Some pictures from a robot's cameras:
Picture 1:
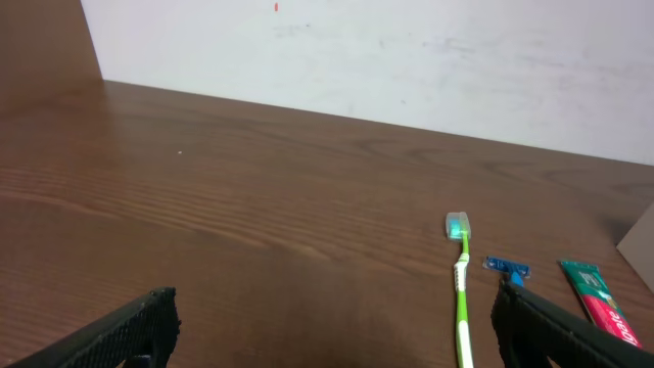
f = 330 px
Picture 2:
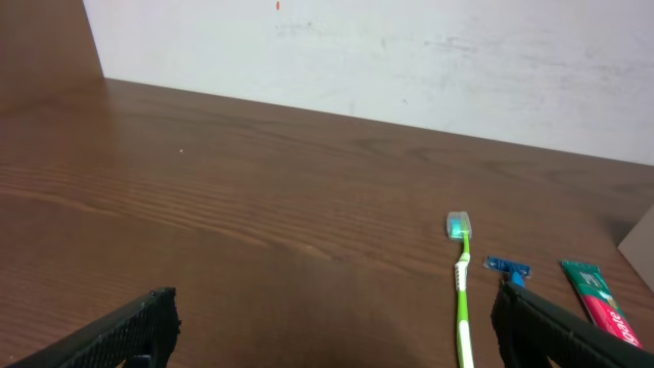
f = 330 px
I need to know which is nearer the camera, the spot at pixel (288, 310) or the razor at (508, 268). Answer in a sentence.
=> I'd say the spot at pixel (288, 310).
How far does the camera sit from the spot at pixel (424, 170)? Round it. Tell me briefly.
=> 48 cm, roughly.
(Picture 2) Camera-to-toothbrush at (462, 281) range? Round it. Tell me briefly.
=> Depth: 30 cm.
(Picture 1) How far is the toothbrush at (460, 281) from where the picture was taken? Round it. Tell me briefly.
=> Estimated at 30 cm.
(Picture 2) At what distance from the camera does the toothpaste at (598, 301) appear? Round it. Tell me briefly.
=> 29 cm or so.
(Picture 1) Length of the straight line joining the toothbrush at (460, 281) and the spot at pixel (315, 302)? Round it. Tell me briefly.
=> Roughly 13 cm in a straight line.
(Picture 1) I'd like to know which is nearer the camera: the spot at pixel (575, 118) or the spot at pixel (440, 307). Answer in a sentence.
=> I'd say the spot at pixel (440, 307).
